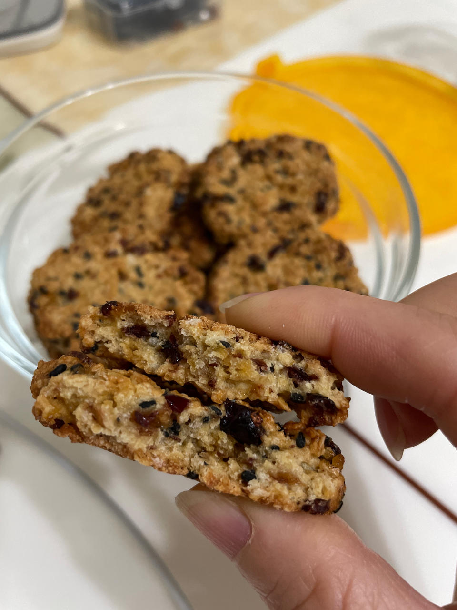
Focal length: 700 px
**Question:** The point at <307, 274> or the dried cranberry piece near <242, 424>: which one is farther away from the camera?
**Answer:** The point at <307, 274>

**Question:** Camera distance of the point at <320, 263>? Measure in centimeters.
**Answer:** 17.1 centimeters

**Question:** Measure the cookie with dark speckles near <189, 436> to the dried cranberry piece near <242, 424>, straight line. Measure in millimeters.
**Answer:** 9 millimeters

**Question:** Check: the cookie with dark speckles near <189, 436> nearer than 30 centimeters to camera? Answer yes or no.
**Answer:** Yes

